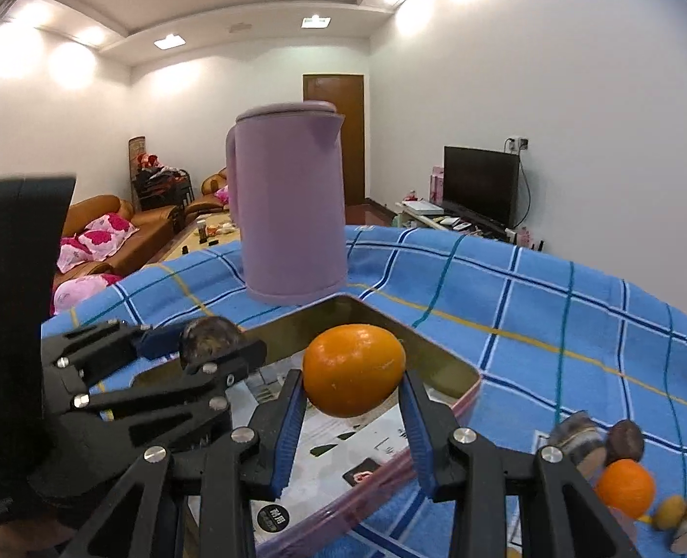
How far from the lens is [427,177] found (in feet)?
8.678

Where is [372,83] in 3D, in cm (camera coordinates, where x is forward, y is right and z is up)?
(360.1, 38.7, 279.2)

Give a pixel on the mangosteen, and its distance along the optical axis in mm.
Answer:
(209, 341), 155 mm

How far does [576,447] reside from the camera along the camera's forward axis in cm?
11.9

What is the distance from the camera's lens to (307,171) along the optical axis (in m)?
0.299

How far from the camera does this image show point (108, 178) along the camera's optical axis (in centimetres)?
285.0

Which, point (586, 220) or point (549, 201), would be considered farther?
point (549, 201)

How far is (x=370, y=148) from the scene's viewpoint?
406.7 centimetres

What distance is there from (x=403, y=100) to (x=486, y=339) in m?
3.317

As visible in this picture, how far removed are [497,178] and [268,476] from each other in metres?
1.872

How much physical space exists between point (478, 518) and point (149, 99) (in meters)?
4.973

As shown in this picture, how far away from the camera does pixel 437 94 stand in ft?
7.191

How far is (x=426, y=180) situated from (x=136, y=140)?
3.986m

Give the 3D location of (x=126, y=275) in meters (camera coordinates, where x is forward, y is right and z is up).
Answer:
(1.796, -1.597, 0.060)

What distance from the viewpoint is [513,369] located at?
0.748 feet

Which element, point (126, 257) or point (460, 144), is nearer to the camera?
point (126, 257)

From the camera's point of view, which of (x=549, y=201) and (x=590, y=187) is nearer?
(x=590, y=187)

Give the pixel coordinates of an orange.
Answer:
(624, 488)

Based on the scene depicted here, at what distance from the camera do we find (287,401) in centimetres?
9.4
